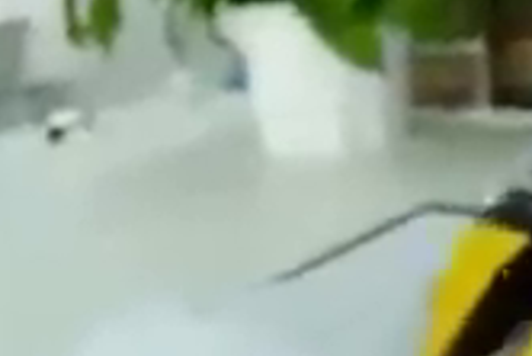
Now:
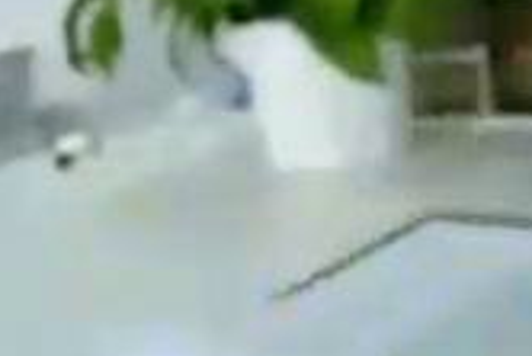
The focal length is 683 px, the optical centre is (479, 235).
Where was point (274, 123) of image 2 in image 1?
[269, 106]
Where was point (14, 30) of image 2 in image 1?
[11, 2]
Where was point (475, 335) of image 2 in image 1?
hidden
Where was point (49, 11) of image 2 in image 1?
out of view
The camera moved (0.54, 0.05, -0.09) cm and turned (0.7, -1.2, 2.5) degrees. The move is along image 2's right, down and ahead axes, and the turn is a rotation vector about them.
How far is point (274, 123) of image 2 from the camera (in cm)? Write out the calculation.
Match in image 1: (269, 106)
Lens distortion: too large to triangulate
Estimated depth ≈ 56.2 cm
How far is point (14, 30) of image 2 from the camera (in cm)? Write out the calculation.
Match in image 1: (11, 2)
Lens distortion: too large to triangulate
Estimated depth ≈ 267.8 cm
